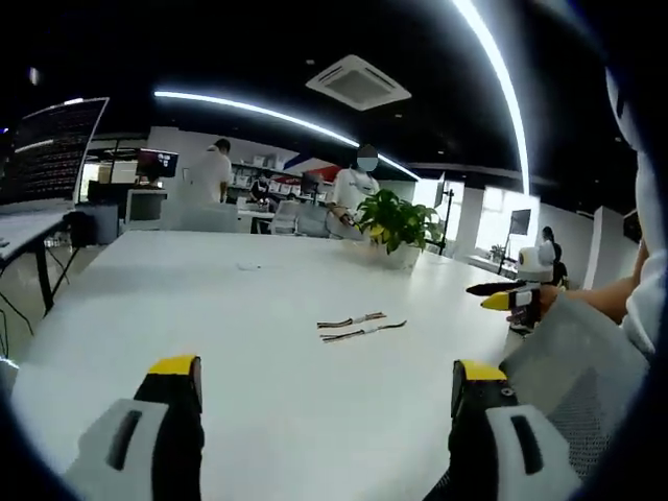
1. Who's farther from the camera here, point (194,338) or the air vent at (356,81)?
It would be the air vent at (356,81).
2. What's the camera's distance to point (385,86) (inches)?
It's 79.6in away.
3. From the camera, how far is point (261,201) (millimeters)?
Looks like 4440mm.
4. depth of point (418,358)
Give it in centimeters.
Maybe 29.3cm.
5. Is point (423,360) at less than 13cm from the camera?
No.
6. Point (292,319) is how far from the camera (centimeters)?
Roughly 35.6cm from the viewpoint.
